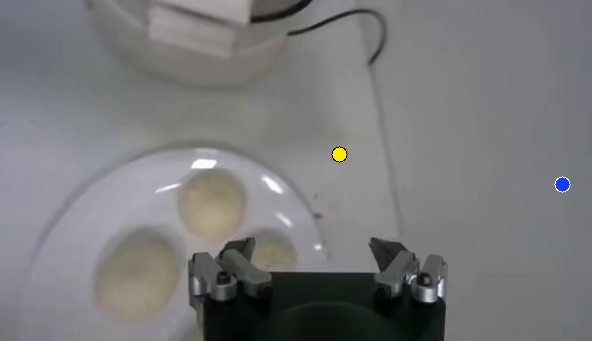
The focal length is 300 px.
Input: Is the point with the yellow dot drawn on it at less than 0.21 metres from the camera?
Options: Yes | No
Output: No
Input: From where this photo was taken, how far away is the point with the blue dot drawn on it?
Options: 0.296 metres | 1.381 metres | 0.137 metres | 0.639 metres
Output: 0.296 metres
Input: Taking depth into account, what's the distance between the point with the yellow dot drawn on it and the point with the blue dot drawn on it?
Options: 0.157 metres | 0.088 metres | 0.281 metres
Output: 0.281 metres
